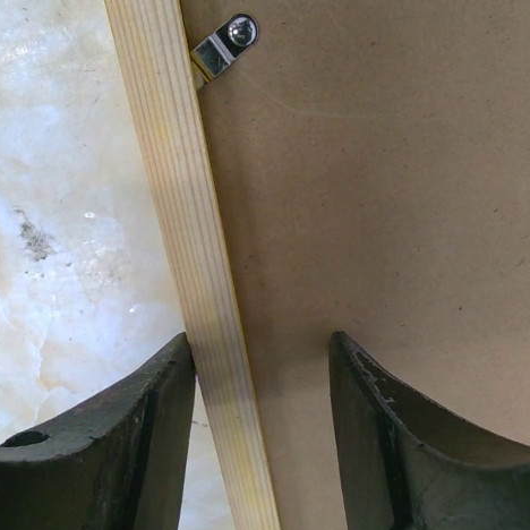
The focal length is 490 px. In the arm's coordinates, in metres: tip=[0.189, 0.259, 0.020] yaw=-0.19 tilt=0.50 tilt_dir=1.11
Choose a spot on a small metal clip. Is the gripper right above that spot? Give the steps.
Small metal clip: at (234, 36)
Where the gripper would land: (263, 340)
Offset right in the picture ≈ -0.007 m
Offset up in the picture ≈ 0.083 m
Picture right, in the arm's axes = (cos(yaw), sin(yaw)) = (cos(-0.19), sin(-0.19)) = (0.982, -0.189)
Picture up, in the arm's axes = (-sin(yaw), cos(yaw)) = (0.189, 0.982)
Move = offset right * picture right + offset up * picture up = -0.007 * (0.982, -0.189) + 0.083 * (0.189, 0.982) = (0.009, 0.083) m
New position = tip + move = (0.189, 0.259) + (0.009, 0.083) = (0.198, 0.342) m
Distance to move = sqrt(0.009^2 + 0.083^2) = 0.083 m
Lined up (within 0.02 m)? 0.083 >= 0.02, so no
